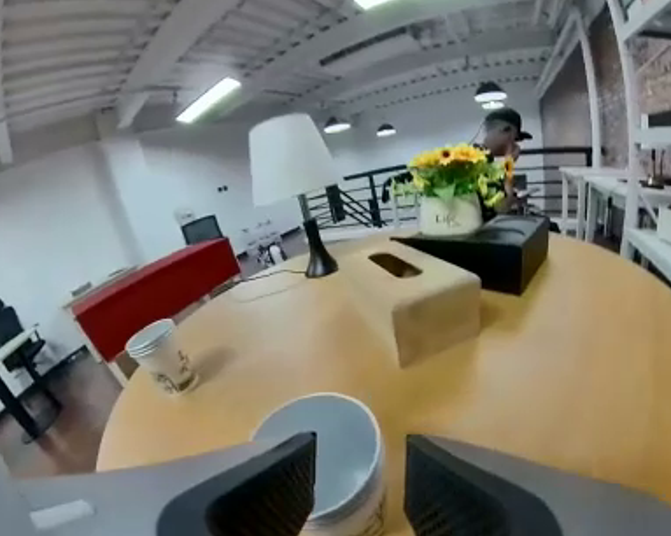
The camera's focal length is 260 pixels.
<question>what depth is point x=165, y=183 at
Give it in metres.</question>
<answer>It's roughly 3.871m from the lens.</answer>
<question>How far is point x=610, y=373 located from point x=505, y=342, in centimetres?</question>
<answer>Roughly 11.3cm.</answer>
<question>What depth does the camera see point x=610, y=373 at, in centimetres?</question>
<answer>I'd estimate 15.7cm.</answer>
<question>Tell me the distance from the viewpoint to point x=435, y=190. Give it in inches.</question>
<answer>The depth is 17.1in.</answer>
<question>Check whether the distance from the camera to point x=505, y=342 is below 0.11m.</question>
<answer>no</answer>
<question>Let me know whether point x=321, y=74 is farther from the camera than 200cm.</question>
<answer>yes</answer>
